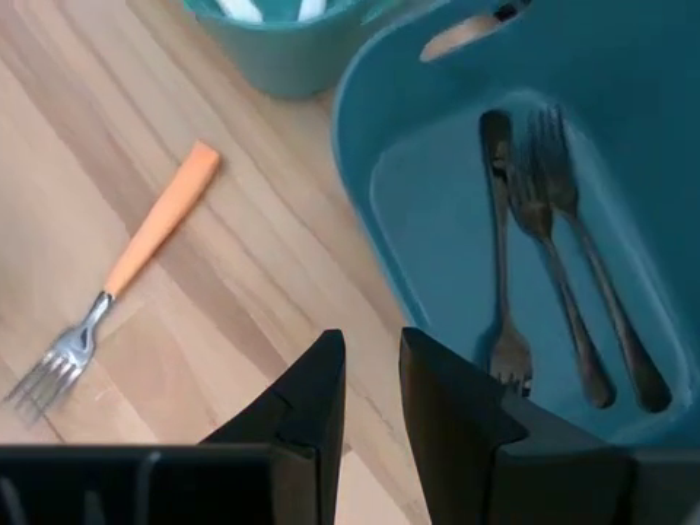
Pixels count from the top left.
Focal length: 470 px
The 3D distance between the spot at pixel (254, 215) and the spot at pixel (273, 24) comes to 13.5 centimetres.
The 3D distance between the spot at pixel (312, 416) and the spot at pixel (66, 222) comes to 29.0 centimetres.
The 3D distance between the spot at pixel (680, 231) and the spot at pixel (633, 54) comes to 10.4 centimetres.
Relative to the camera, the spot at pixel (312, 416) sits at a depth of 6.6 centimetres.
Between the spot at pixel (273, 24) and the spot at pixel (680, 231), the greater distance from the camera belongs to the spot at pixel (680, 231).
In this image, the depth of the spot at pixel (633, 54) is roughly 25.3 centimetres.
The spot at pixel (66, 222) appears at a camera distance of 29.3 centimetres.
In this image, the depth of the spot at pixel (196, 142) is roughly 30.0 centimetres.
